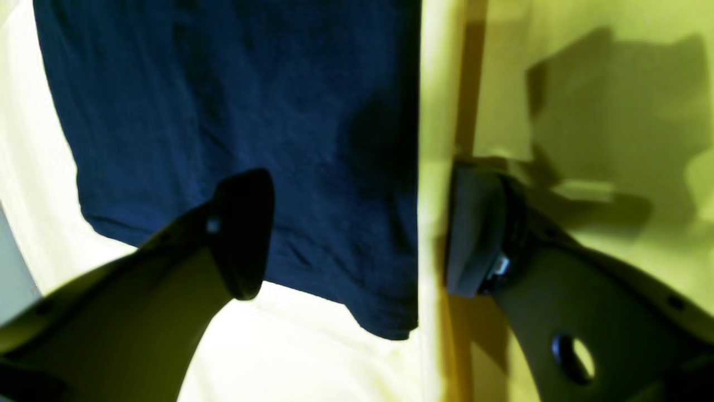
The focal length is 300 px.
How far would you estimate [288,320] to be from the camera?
7.51 inches

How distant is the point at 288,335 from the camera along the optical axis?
0.649 feet

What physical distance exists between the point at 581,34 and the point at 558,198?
4.8 cm

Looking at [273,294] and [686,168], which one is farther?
[273,294]

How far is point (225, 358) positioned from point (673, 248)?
291mm

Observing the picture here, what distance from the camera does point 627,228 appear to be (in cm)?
9.4

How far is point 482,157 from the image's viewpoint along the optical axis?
0.301 feet

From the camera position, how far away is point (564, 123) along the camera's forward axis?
0.09m

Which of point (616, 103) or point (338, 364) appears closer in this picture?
point (616, 103)

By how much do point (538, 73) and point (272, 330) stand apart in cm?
20.2

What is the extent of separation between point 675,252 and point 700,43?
0.192ft

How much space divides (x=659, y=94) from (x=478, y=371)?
0.12 metres

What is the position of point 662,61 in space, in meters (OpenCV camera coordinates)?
(0.076, -0.036, 0.076)

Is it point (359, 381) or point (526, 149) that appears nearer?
point (526, 149)

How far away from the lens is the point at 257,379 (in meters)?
0.24

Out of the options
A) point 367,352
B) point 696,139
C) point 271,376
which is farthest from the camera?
point 271,376

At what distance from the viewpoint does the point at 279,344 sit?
206mm

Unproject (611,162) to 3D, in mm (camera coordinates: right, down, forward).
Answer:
(74, -12, 89)

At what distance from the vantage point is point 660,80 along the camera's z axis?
0.08 metres

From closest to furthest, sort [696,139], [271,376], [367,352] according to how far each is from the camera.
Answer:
[696,139], [367,352], [271,376]

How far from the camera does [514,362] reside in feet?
0.42

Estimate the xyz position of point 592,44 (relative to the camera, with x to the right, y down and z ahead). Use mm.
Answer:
(62, -43, 80)

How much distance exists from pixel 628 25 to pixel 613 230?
59 millimetres
